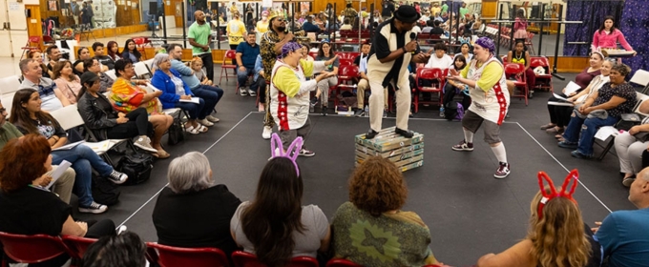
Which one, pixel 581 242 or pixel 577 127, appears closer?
pixel 581 242

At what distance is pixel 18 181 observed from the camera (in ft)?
10.0

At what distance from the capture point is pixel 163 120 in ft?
21.0

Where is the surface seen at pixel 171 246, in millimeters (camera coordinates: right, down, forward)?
(-776, 573, 2879)

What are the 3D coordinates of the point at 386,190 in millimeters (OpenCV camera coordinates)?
(285, 263, 2629)

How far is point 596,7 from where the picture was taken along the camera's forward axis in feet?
41.7

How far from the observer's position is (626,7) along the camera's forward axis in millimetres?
11047

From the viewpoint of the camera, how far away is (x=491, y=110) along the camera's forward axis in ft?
18.3

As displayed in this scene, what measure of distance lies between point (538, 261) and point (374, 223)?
2.39 feet

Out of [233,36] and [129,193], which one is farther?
[233,36]

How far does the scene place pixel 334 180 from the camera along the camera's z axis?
18.2ft

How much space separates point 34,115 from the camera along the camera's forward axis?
188 inches

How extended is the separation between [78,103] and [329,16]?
815 centimetres

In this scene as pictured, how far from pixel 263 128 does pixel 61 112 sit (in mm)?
2750

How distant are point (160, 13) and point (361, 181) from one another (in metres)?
15.2

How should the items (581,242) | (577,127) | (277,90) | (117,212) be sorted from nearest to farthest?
(581,242)
(117,212)
(277,90)
(577,127)

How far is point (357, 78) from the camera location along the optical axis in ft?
30.5

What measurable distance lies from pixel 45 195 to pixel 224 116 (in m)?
5.47

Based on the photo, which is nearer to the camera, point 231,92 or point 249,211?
point 249,211

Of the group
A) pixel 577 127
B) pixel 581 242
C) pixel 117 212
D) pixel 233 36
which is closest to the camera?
pixel 581 242

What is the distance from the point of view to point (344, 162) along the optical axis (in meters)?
6.16

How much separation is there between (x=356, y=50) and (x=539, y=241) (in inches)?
445

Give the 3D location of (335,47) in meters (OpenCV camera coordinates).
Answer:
(0.26, -2.04, 13.39)
